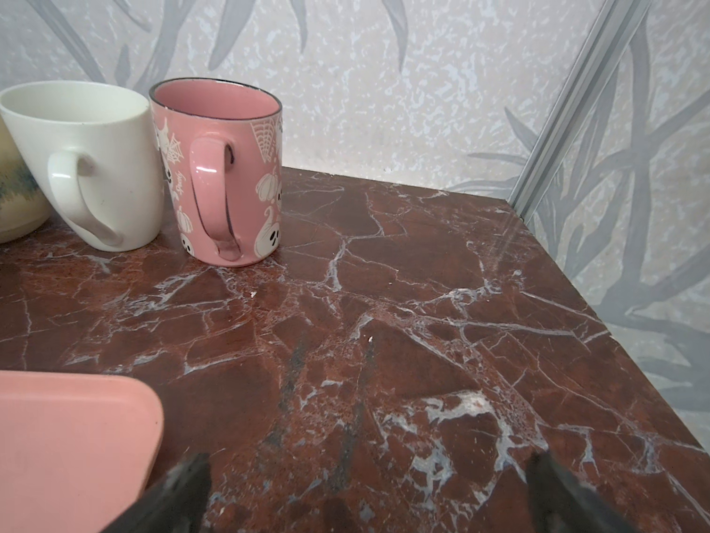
to point at the pink ghost mug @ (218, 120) how must the gripper move in left right and up down
In centimeters, please. 9.5 cm left, 8.5 cm up
How much space is there between your fingertips and the pink tray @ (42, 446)? In centimeters, please. 17.6 cm
In the wrist image, what vertical offset does the pink handle have from the end effector's pointing axis? In centimeters, please. 6.6 cm up
how far is the pink handle in front of gripper along the direction its pointing
In centimeters, please. 13.3 cm
How far should the hand move laterally to line up with the pink handle? In centimeters, please. 9.2 cm left
Determine if the end effector, advanced 30 cm along its pointing direction, would still be short of the pink ghost mug. no
